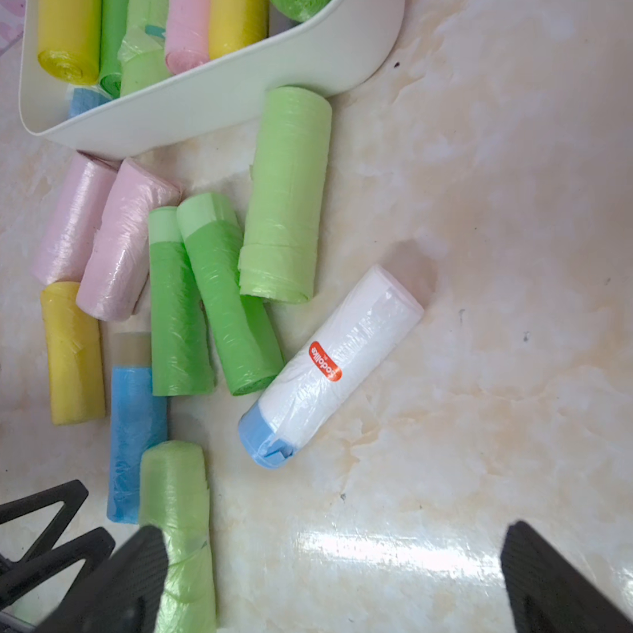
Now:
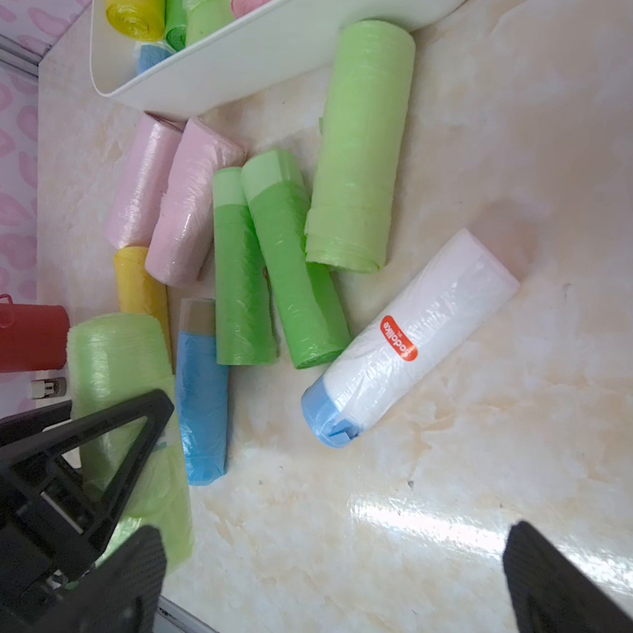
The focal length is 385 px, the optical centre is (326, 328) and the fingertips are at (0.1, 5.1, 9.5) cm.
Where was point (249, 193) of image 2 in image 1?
[184, 231]
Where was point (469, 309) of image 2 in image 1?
[382, 333]
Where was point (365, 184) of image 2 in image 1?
[292, 225]
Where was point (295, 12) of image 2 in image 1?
[225, 75]
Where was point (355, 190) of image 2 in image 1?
[283, 231]
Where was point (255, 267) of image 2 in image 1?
[191, 300]
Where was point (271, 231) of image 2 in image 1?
[206, 267]
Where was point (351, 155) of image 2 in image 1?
[278, 200]
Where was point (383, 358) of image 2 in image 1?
[312, 380]
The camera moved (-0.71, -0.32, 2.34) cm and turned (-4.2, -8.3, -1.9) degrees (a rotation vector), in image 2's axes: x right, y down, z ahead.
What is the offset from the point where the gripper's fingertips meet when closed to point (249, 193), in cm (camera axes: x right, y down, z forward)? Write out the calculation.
Same point in image 1: (184, 231)
Lens distortion: small
With the camera's turn undone = (184, 231) rotated by (4.2, 8.3, 1.9) degrees = (246, 201)
Shift in y = 201 - 193 = 8 px, too small to triangulate
Estimated depth ~ 28.7 cm
Right of the camera ~ -5.8 cm
Down from the camera ~ -9.4 cm
Offset = (right, down, depth) - fingertips = (-5.8, -9.4, 28.7) - (0.1, 5.1, 9.5) = (-5.9, -14.5, 19.2) cm
Would closing now pinch that exact spot? no
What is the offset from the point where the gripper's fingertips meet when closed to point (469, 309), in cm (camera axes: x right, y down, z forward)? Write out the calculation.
Same point in image 1: (382, 333)
Lens distortion: small
With the camera's turn undone = (382, 333) rotated by (4.2, 8.3, 1.9) degrees = (441, 307)
Shift in x = 441 - 469 = -28 px
Pixels from centre = 441 - 326 = 115 px
Depth = (focal length * move right - pixels from centre * move ahead) / shift = (385 * (-0.71) - 115 * 2.34) / (-28) = (-273.35 - 269.1) / (-28) = -542.45 / (-28) = 19.4 cm
Right of the camera = (x - centre x) * depth / focal length = (469 - 326) * 19.4 / 385 = 7.2 cm
Down from the camera = (y - centre y) * depth / focal length = (309 - 328) * 19.4 / 385 = -1.0 cm
Offset = (right, down, depth) - fingertips = (7.2, -1.0, 19.4) - (0.1, 5.1, 9.5) = (7.1, -6.1, 9.9) cm
Would closing now pinch that exact spot? no
